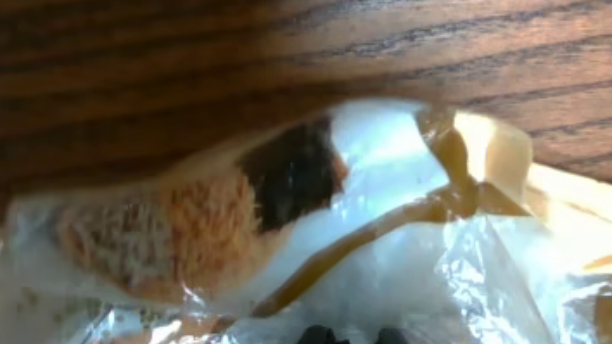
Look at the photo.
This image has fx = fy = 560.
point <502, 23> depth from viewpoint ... 8.8 cm.
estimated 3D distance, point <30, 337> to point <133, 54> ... 5.1 cm.
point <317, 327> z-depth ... 9.0 cm.
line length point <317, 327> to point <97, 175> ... 4.3 cm.
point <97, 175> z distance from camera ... 9.3 cm.
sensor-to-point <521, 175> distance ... 9.4 cm.
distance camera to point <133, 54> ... 8.5 cm.
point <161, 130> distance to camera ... 9.0 cm.
